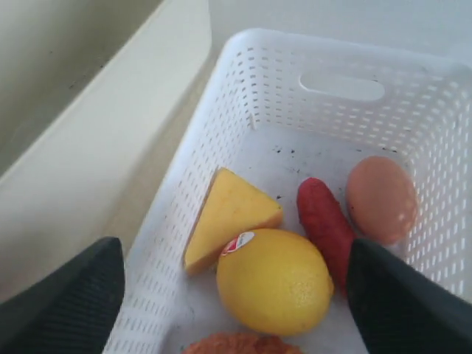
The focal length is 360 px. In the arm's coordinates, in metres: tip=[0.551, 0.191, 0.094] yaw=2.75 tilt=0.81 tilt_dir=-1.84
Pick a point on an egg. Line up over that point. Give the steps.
Egg: pixel (380, 193)
Going straight down, the gripper lands at: (252, 292)
Gap right in the image: about 0.077 m
Gap up in the image: about 0.059 m
Image right, in the arm's axes = (cos(yaw), sin(yaw)) = (cos(2.75), sin(2.75)) = (-0.924, 0.382)
Image up, in the arm's axes = (-sin(yaw), cos(yaw)) = (-0.382, -0.924)
Move = gap right * image right + gap up * image up = 0.077 * (-0.924, 0.382) + 0.059 * (-0.382, -0.924) = (-0.094, -0.025) m
New position = tip + move = (0.551, 0.191) + (-0.094, -0.025) = (0.457, 0.166) m
Distance to move = sqrt((-0.094)^2 + (-0.025)^2) = 0.097 m
Already lined up (within 0.02 m)? 0.097 >= 0.02, so no
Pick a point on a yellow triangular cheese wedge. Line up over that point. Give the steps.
Yellow triangular cheese wedge: pixel (237, 208)
Going straight down, the gripper lands at: (252, 292)
Gap right in the image: about -0.010 m
Gap up in the image: about 0.051 m
Image right, in the arm's axes = (cos(yaw), sin(yaw)) = (cos(2.75), sin(2.75)) = (-0.924, 0.382)
Image up, in the arm's axes = (-sin(yaw), cos(yaw)) = (-0.382, -0.924)
Move = gap right * image right + gap up * image up = -0.010 * (-0.924, 0.382) + 0.051 * (-0.382, -0.924) = (-0.010, -0.051) m
New position = tip + move = (0.551, 0.191) + (-0.010, -0.051) = (0.541, 0.140) m
Distance to move = sqrt((-0.010)^2 + (-0.051)^2) = 0.052 m
Already lined up (within 0.02 m)? 0.052 >= 0.02, so no
